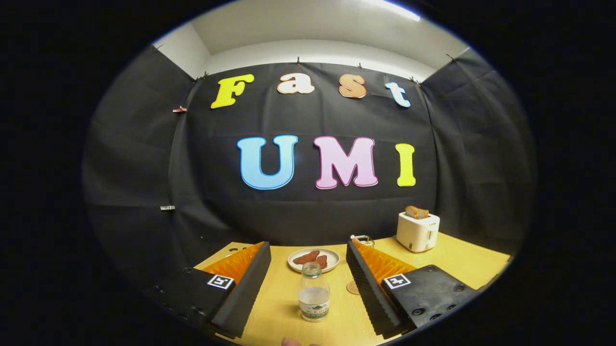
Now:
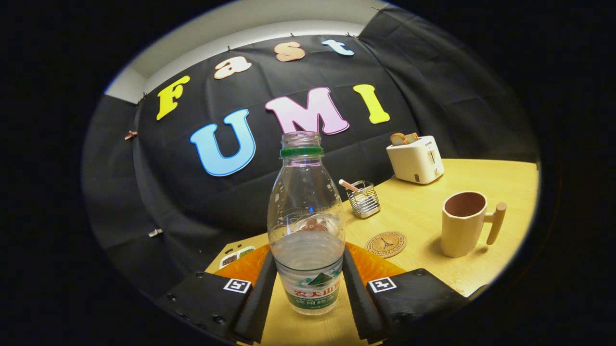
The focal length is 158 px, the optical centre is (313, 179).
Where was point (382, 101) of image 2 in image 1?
[415, 165]
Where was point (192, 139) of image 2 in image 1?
[239, 144]
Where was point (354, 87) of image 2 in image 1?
[396, 145]
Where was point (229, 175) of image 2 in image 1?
[261, 189]
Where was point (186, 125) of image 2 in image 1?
[237, 127]
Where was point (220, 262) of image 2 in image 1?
[216, 258]
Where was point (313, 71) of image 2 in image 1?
[366, 116]
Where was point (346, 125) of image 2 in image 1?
[375, 181]
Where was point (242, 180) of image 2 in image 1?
[269, 198]
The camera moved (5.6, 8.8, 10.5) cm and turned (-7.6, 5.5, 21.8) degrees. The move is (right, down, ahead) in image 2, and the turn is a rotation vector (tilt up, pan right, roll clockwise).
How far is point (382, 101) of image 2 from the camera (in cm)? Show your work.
Same point in image 1: (415, 165)
Lens distortion: too large to triangulate
Estimated depth ≈ 76.5 cm
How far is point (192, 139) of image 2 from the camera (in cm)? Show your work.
Same point in image 1: (239, 144)
Lens distortion: too large to triangulate
Estimated depth ≈ 55.8 cm
